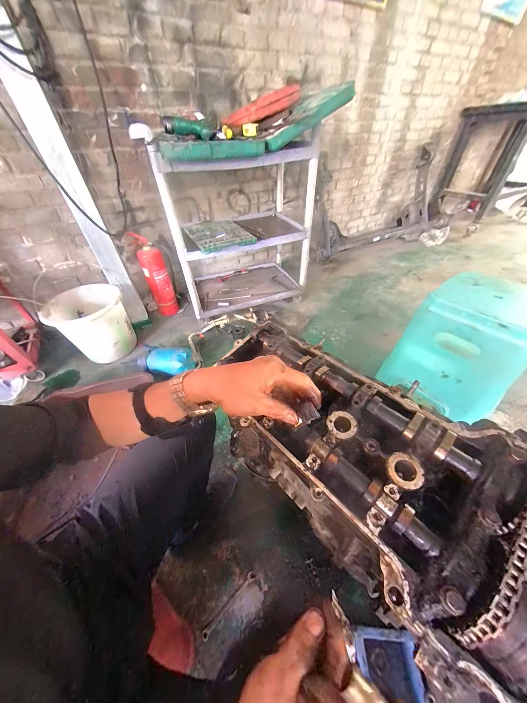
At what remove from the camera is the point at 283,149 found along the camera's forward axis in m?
0.912

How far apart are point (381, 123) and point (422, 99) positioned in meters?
0.311

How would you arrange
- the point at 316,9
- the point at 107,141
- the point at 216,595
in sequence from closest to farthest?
the point at 216,595
the point at 107,141
the point at 316,9

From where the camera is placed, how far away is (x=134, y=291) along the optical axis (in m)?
1.194

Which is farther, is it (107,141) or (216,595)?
(107,141)

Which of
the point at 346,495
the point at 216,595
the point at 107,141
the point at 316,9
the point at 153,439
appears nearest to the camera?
the point at 346,495

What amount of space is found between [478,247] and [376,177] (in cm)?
98.4

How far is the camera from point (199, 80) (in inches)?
42.08

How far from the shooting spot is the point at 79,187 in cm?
97.7

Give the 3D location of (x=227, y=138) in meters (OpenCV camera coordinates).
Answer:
(-0.127, -0.762, 0.814)

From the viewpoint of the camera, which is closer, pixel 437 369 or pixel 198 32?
pixel 437 369

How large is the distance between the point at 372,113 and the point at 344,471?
2.242 m

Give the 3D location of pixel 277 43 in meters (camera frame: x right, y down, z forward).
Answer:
(0.067, -1.489, 1.099)

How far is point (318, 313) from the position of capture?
1380 millimetres

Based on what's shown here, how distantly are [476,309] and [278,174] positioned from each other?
3.978 ft

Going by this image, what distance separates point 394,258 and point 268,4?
1548mm

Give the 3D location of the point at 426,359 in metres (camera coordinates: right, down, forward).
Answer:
(0.559, 0.026, 0.777)

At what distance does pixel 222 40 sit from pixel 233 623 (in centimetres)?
213.1

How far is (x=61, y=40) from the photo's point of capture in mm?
808

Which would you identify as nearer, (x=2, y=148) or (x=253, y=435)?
(x=253, y=435)

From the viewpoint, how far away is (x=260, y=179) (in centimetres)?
142.3

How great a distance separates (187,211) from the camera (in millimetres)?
1389

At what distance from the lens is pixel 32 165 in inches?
34.62
